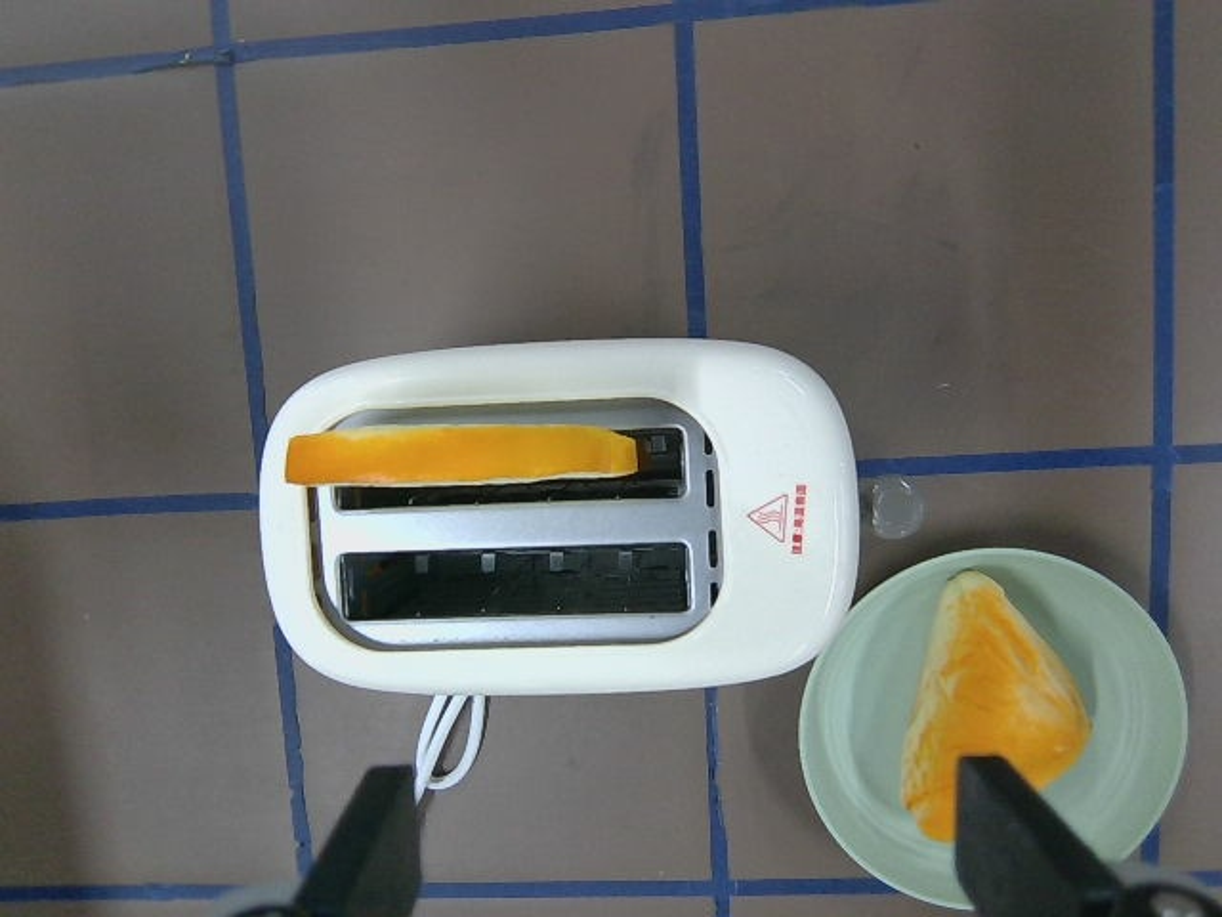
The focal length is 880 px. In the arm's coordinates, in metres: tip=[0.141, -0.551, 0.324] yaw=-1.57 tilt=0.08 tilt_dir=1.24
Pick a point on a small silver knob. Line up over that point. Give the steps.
Small silver knob: at (888, 509)
Spot straight below the gripper: (683, 587)
Offset right in the image ≈ 0.078 m
Offset up in the image ≈ 0.027 m
Image right, in the arm's axes = (cos(yaw), sin(yaw)) = (cos(-1.57), sin(-1.57)) = (0.001, -1.000)
Image up, in the arm's axes = (-sin(yaw), cos(yaw)) = (1.000, 0.001)
Move = offset right × image right + offset up × image up = 0.078 × (0.001, -1.000) + 0.027 × (1.000, 0.001) = (0.027, -0.078) m
New position = tip + move = (0.141, -0.551) + (0.027, -0.078) = (0.168, -0.629) m
Distance to move = √(0.027² + (-0.078)²) = 0.083 m
Lined up to begin with (within 0.02 m)? 0.083 ≥ 0.02, so no
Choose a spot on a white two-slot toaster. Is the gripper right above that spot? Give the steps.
White two-slot toaster: at (764, 595)
Spot straight below the gripper: (683, 587)
Offset right in the image ≈ 0.029 m
Offset up in the image ≈ -0.001 m
Image right, in the arm's axes = (cos(yaw), sin(yaw)) = (cos(-1.57), sin(-1.57)) = (0.001, -1.000)
Image up, in the arm's axes = (-sin(yaw), cos(yaw)) = (1.000, 0.001)
Move = offset right × image right + offset up × image up = 0.029 × (0.001, -1.000) + (-0.001) × (1.000, 0.001) = (-0.001, -0.029) m
New position = tip + move = (0.141, -0.551) + (-0.001, -0.029) = (0.140, -0.580) m
Distance to move = √((-0.001)² + (-0.029)²) = 0.029 m
Lined up (within 0.02 m)? 0.029 ≥ 0.02, so no
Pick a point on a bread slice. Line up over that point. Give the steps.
Bread slice: at (459, 457)
Spot straight below the gripper: (683, 587)
Offset right in the image ≈ -0.055 m
Offset up in the image ≈ 0.056 m
Image right, in the arm's axes = (cos(yaw), sin(yaw)) = (cos(-1.57), sin(-1.57)) = (0.001, -1.000)
Image up, in the arm's axes = (-sin(yaw), cos(yaw)) = (1.000, 0.001)
Move = offset right × image right + offset up × image up = -0.055 × (0.001, -1.000) + 0.056 × (1.000, 0.001) = (0.056, 0.055) m
New position = tip + move = (0.141, -0.551) + (0.056, 0.055) = (0.197, -0.496) m
Distance to move = √(0.056² + 0.055²) = 0.078 m
Lined up to begin with (within 0.02 m)? 0.078 ≥ 0.02, so no
